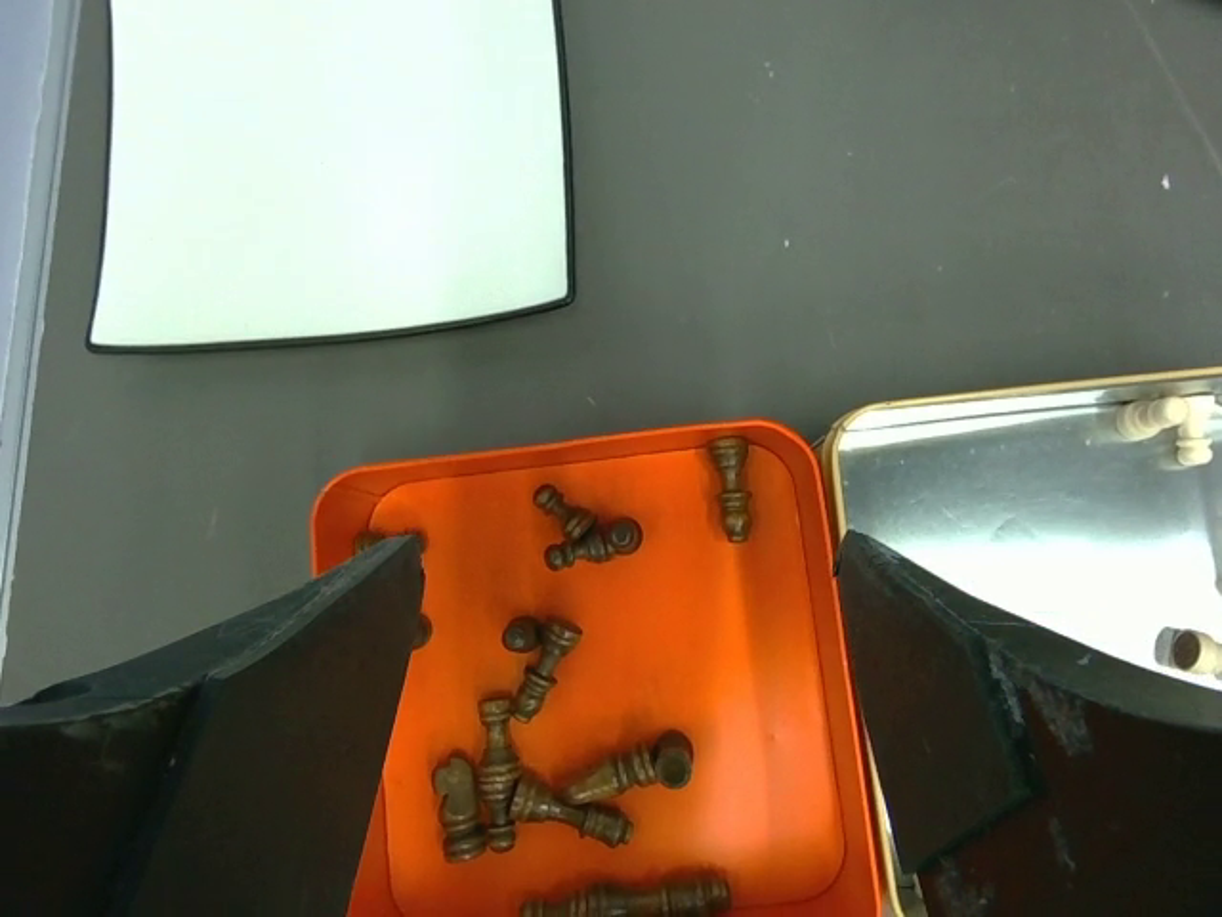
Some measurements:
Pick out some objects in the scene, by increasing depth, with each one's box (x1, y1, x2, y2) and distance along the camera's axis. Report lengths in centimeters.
brown wooden chess piece: [559, 732, 693, 804], 27.1 cm
brown wooden chess piece: [432, 755, 487, 862], 28.7 cm
brown wooden chess piece: [510, 776, 632, 846], 28.7 cm
brown wooden chess piece: [477, 695, 521, 852], 28.9 cm
brown wooden chess piece: [502, 615, 542, 653], 28.9 cm
brown wooden chess piece: [544, 518, 643, 571], 29.4 cm
brown wooden chess piece: [514, 617, 582, 722], 29.6 cm
brown wooden chess piece: [708, 436, 752, 543], 30.2 cm
brown wooden chess piece: [533, 483, 598, 541], 30.3 cm
silver metal tray: [823, 369, 1222, 690], 30.5 cm
orange plastic tray: [313, 422, 880, 917], 30.6 cm
white board: [90, 0, 571, 350], 33.9 cm

